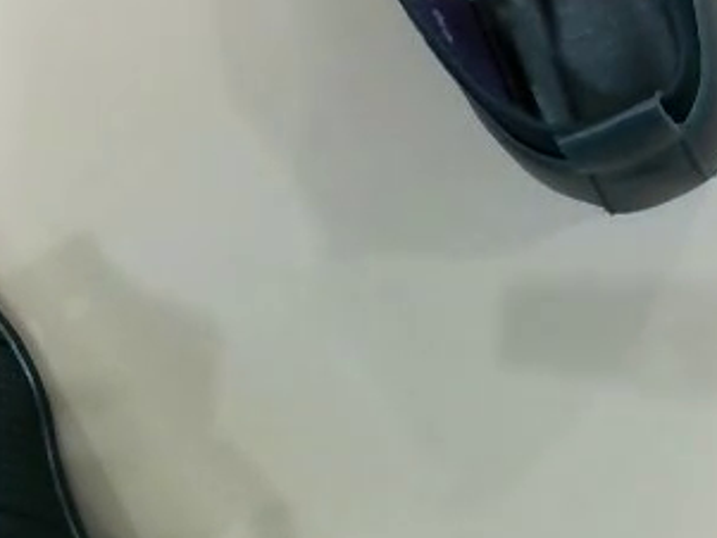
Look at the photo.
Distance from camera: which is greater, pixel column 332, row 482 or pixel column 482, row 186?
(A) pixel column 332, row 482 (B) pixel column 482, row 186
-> A
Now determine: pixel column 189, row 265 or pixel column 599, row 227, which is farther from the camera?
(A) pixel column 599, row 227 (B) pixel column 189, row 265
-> B
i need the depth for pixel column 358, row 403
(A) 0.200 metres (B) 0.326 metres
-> B
